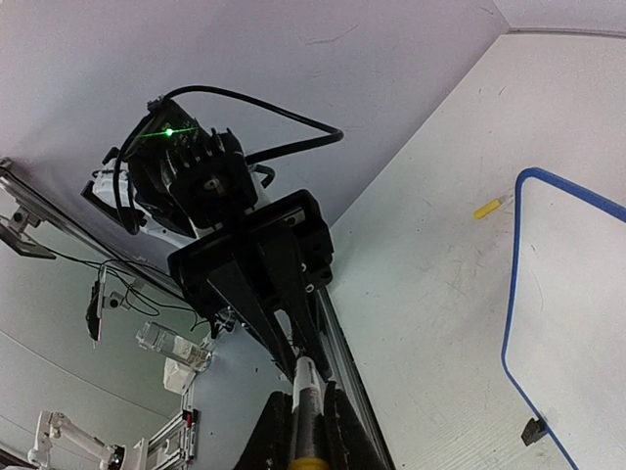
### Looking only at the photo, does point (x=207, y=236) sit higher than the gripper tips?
yes

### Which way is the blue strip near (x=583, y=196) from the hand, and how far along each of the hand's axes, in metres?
0.147 meters right, 0.045 meters up, 0.071 meters forward

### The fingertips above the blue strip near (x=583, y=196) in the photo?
no

